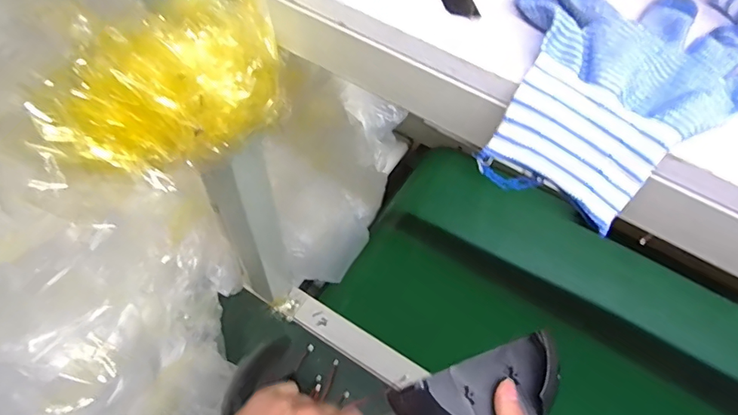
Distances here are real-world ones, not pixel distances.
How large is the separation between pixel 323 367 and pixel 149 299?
0.238m

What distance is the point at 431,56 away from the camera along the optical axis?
0.268 meters

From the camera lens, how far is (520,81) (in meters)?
0.247

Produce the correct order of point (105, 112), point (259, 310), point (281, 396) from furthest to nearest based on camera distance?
1. point (259, 310)
2. point (281, 396)
3. point (105, 112)

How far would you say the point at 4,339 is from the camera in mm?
522

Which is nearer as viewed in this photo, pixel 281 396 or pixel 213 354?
pixel 281 396

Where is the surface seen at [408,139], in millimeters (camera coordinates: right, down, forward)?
(83, -140, 990)

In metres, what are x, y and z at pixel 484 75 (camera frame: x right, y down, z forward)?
(0.062, -0.071, 0.256)

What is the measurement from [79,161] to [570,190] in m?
0.251

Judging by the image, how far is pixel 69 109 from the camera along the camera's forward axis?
0.230 meters

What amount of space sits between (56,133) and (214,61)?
0.084 metres

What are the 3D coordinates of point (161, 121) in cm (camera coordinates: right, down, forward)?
(-10.5, -4.4, 24.7)

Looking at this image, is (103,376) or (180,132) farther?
(103,376)

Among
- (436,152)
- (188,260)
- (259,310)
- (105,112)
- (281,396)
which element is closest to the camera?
(105,112)

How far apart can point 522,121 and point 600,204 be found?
5.8cm

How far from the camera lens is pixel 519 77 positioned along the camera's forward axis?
0.817 feet

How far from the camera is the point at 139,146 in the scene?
0.253m

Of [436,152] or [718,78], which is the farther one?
[436,152]

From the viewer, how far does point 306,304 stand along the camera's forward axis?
706 millimetres

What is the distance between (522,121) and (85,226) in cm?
49.4

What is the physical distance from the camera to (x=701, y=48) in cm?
25.8

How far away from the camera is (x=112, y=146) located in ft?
0.820

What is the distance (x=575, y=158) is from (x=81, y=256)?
51.2 cm
